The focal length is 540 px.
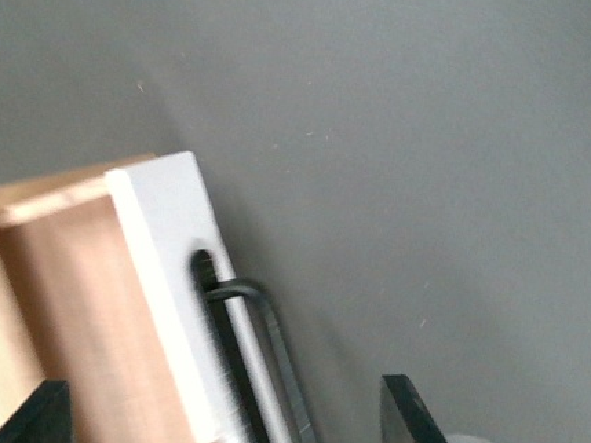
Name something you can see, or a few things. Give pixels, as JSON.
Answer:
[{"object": "handle", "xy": [295, 401]}]

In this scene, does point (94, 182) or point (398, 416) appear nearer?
point (398, 416)

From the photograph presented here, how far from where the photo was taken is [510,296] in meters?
0.397

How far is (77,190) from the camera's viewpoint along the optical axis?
0.859 feet

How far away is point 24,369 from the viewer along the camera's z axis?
0.258 metres

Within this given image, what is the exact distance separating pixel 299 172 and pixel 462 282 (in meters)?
0.146

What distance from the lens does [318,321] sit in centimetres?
43.6

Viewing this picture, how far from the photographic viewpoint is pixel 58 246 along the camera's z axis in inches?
12.42

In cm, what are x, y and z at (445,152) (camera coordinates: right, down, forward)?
(10.6, -5.0, 38.5)

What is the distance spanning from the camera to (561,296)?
389 mm

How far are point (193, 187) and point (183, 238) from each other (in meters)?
0.040

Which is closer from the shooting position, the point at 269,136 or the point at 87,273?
the point at 87,273

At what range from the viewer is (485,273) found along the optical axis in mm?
398

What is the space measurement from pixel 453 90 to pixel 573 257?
0.143 m

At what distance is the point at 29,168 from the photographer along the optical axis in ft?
1.531

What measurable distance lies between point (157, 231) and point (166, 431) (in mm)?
159

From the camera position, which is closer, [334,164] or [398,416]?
[398,416]

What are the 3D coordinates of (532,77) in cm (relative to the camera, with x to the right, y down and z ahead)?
(15.7, -9.6, 36.2)
